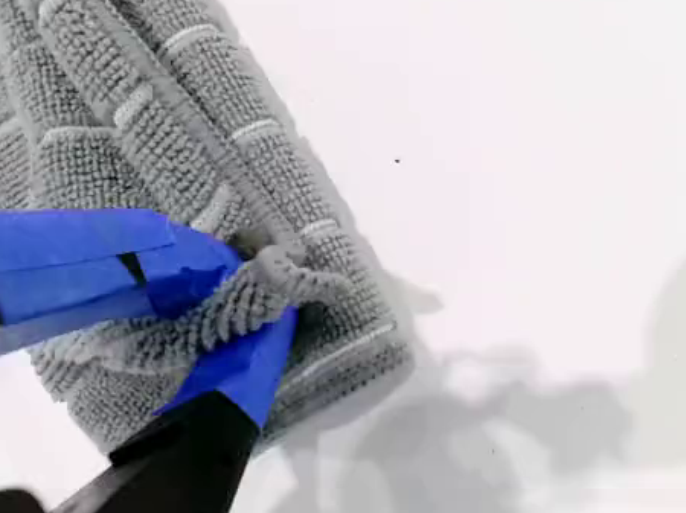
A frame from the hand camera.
[INFO] pixel [627, 245] distance from lens: 12.4 cm.
[INFO] distance between pixel [627, 245] and pixel [467, 478]: 5.9 cm.
[INFO] extra camera distance pixel [467, 478] compared to pixel [610, 119]: 2.6 cm.
[INFO] depth of pixel [502, 280]: 13.5 cm.
[INFO] depth at pixel [651, 478]: 13.1 cm.
